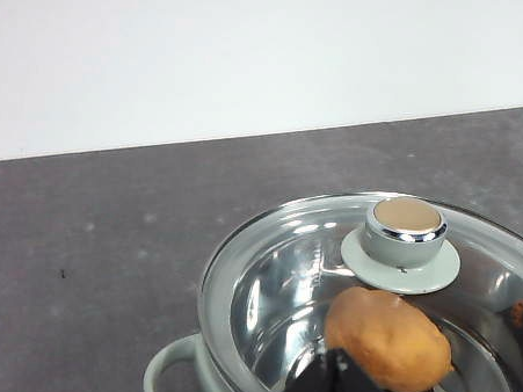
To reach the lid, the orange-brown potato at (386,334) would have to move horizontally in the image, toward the right.
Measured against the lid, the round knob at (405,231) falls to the left in the image.
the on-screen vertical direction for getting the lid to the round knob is up
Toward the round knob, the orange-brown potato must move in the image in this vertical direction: up.
